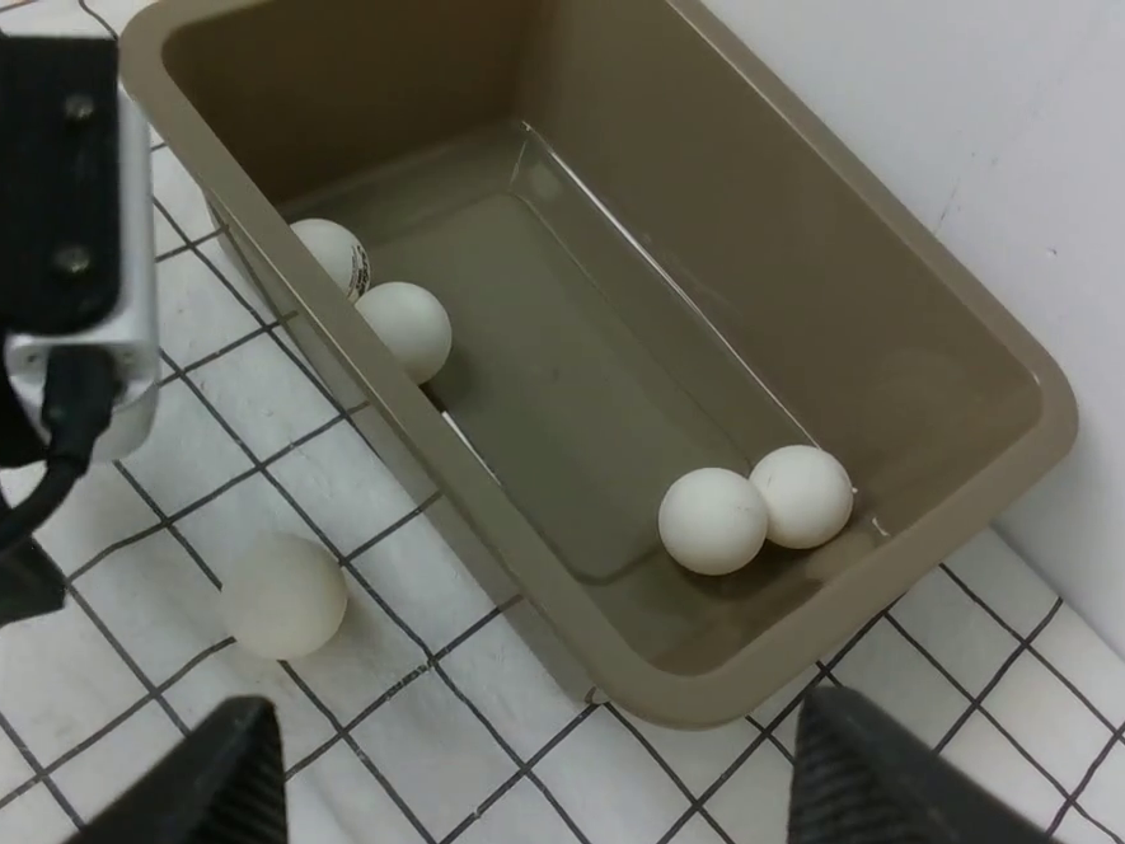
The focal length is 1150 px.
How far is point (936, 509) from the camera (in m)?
0.372
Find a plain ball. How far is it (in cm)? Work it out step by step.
Location: (713, 512)
Edges: (659, 521), (767, 521)
Apparent span = 767 - 659 = 108 px
Physical span: about 3.9 cm
Depth = focal length * physical span / apparent span = 1150 * 3.9 / 108 = 41.5 cm
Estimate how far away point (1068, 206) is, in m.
0.407
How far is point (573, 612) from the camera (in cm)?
32.0
